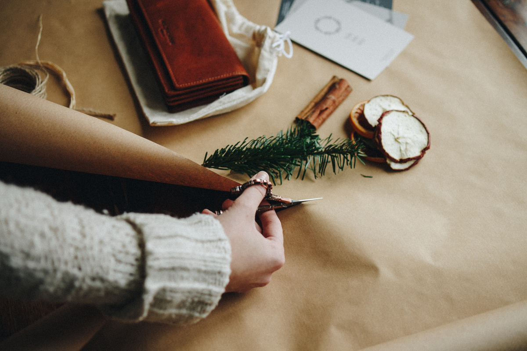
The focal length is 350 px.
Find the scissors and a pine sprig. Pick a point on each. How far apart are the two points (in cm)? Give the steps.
Scissors: at (268, 196), depth ≈ 32.5 cm
Pine sprig: at (287, 153), depth ≈ 34.7 cm
Difference in the image plane ≈ 4.5 cm
Depth difference = 34.7 - 32.5 = 2.2 cm
Total distance = √(difference in the image plane² + depth difference²) = √(4.5² + 2.2²) = 5.0 cm
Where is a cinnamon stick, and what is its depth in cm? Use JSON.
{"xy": [326, 102], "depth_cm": 41.3}
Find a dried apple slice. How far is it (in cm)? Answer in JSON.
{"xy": [401, 136], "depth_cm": 37.7}
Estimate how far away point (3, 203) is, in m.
0.219
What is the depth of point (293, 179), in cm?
36.8
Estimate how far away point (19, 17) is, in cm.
46.5
